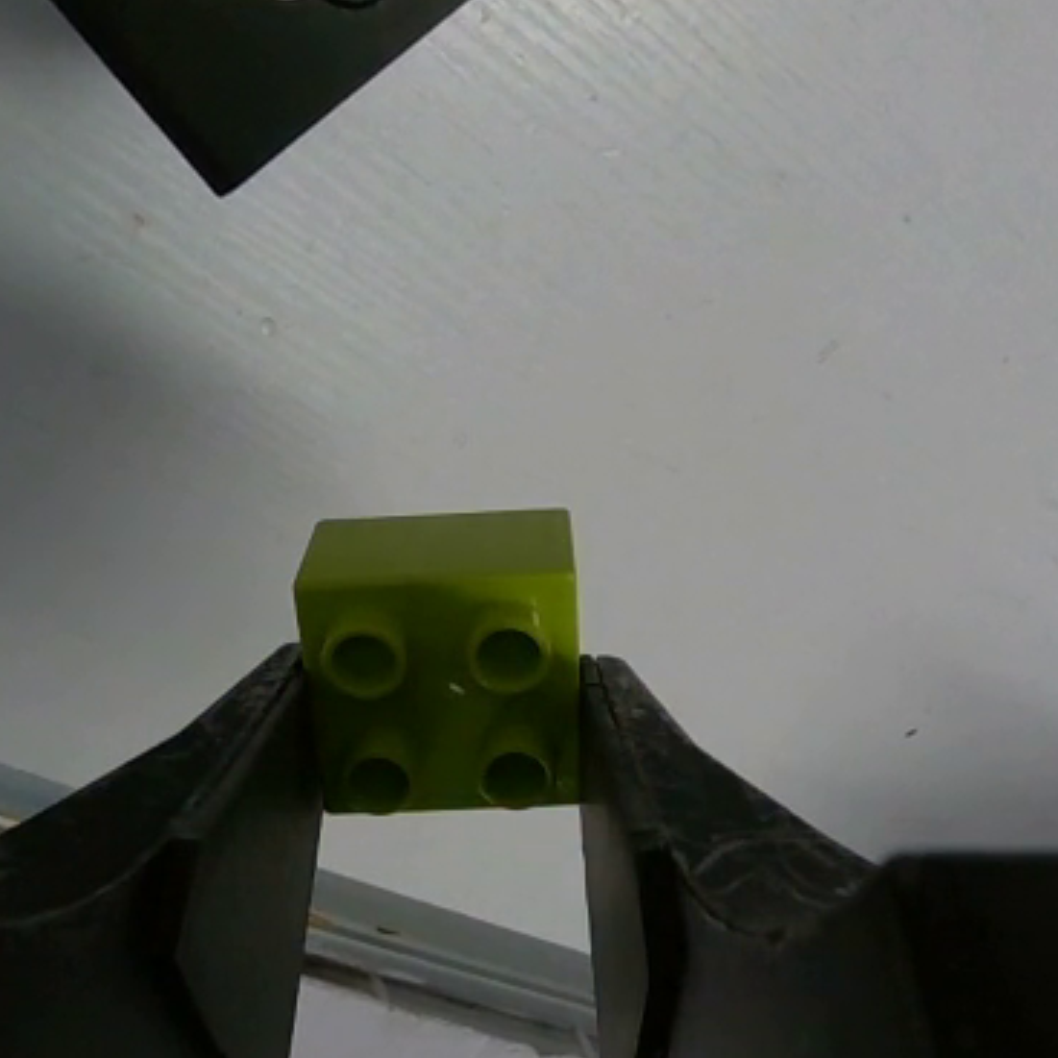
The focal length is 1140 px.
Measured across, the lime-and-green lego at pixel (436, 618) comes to 3.1cm.
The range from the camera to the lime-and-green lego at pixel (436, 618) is 12.5cm.
